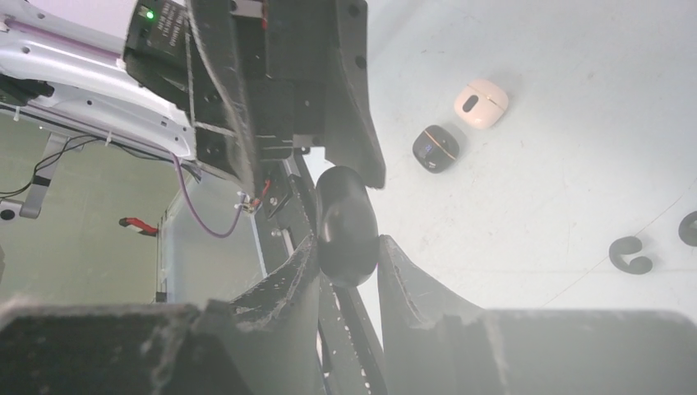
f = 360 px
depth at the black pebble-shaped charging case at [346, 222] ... 132mm
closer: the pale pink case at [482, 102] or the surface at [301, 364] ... the surface at [301, 364]
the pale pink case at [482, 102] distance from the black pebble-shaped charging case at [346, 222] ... 272mm
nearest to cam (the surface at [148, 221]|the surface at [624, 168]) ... the surface at [624, 168]
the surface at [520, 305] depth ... 294mm
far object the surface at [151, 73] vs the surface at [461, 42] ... the surface at [461, 42]
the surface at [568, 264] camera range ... 277mm
